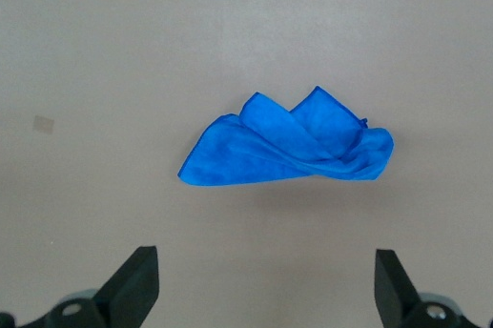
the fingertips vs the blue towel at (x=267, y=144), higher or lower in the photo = Lower.
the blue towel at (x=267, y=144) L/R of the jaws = Left.
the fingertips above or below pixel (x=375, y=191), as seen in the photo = Below.
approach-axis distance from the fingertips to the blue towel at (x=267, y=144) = 38.0 cm.
